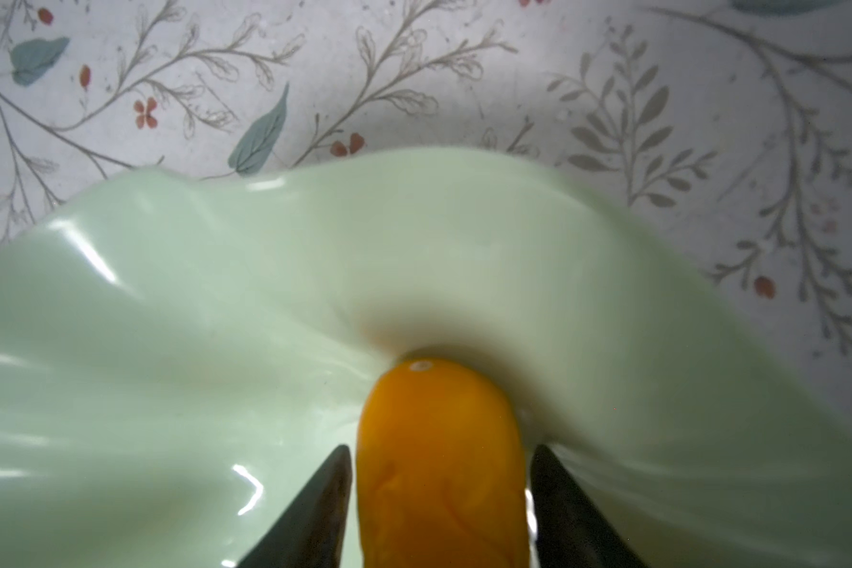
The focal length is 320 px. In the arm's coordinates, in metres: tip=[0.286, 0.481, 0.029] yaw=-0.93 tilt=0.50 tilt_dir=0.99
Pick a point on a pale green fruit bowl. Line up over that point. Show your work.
Pale green fruit bowl: at (639, 367)
Going straight down, the gripper lands at: (448, 439)
Gap right in the image: about 0.059 m
Gap up in the image: about 0.026 m
Image right, in the arm's axes = (cos(yaw), sin(yaw)) = (cos(-0.93), sin(-0.93)) = (0.598, -0.802)
Image up, in the arm's axes = (-sin(yaw), cos(yaw)) = (0.802, 0.598)
Move = gap right * image right + gap up * image up = 0.059 * (0.598, -0.802) + 0.026 * (0.802, 0.598) = (0.056, -0.032) m
New position = tip + move = (0.286, 0.481) + (0.056, -0.032) = (0.342, 0.449) m
Distance to move = sqrt(0.056^2 + (-0.032)^2) = 0.064 m
Lined up already (within 0.02 m)? 0.064 >= 0.02, so no
